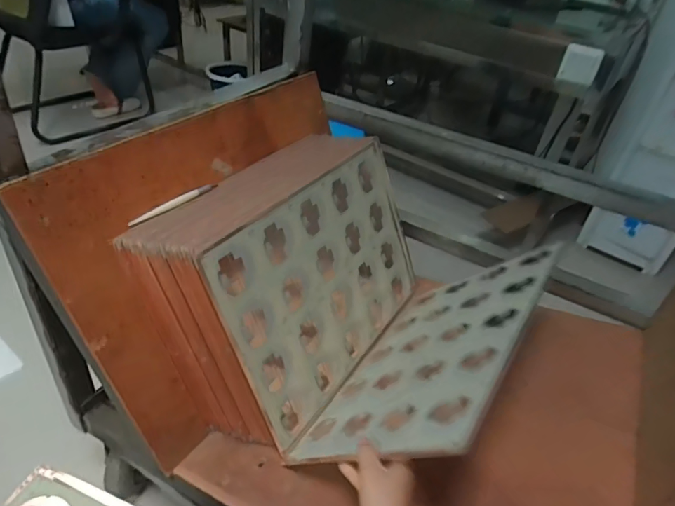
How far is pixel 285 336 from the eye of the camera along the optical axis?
658 millimetres

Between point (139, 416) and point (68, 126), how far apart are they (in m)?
1.77

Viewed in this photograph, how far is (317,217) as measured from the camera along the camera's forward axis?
2.320ft

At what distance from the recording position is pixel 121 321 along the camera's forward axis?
590 millimetres

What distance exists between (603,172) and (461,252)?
3.336 feet

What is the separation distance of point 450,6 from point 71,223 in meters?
1.54

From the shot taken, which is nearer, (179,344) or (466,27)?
(179,344)

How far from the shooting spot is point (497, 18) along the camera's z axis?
1.58 m

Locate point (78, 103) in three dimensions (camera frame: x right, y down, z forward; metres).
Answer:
(-1.156, -0.670, 2.052)

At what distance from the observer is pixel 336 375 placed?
750 mm

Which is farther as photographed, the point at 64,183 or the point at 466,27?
the point at 466,27

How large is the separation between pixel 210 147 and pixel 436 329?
45.0 cm

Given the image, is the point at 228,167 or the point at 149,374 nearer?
the point at 149,374

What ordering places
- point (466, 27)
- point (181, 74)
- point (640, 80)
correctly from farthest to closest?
point (181, 74) → point (466, 27) → point (640, 80)

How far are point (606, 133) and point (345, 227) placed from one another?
120.2 centimetres

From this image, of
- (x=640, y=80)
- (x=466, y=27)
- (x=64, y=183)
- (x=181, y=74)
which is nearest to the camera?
(x=64, y=183)

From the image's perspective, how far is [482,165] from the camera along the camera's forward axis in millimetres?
814

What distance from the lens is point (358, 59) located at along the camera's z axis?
2072 millimetres

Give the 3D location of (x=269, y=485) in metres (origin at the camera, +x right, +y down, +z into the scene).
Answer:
(-0.092, 0.316, 0.624)

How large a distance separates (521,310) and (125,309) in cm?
50.8

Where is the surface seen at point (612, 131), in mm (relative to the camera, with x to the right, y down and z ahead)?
(894, -395, 1490)

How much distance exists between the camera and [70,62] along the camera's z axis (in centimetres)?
190.5

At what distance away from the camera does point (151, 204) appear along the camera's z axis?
2.044 feet
